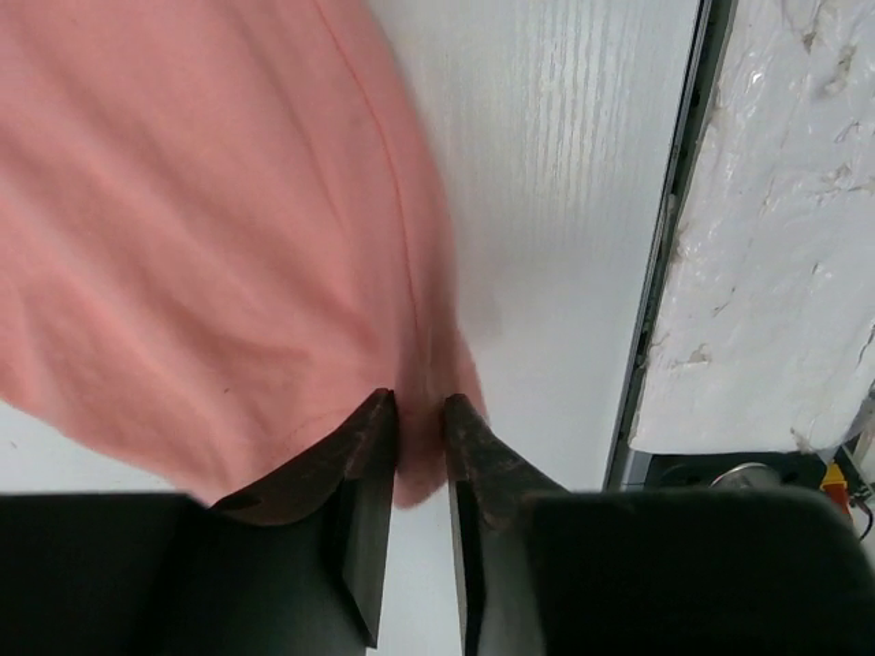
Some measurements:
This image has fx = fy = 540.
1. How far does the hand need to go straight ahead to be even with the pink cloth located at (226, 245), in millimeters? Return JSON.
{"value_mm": 37}
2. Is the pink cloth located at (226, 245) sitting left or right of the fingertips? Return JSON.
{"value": "left"}
